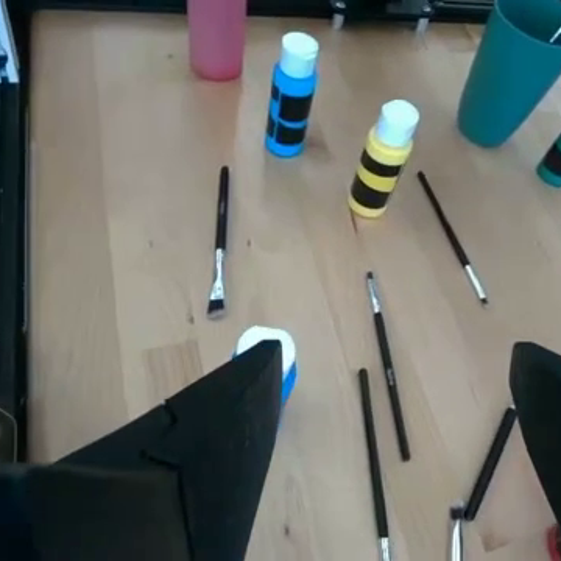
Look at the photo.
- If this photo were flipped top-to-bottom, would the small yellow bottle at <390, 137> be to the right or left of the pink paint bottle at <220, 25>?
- Right
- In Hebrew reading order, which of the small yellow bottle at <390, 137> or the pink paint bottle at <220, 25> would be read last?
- The pink paint bottle
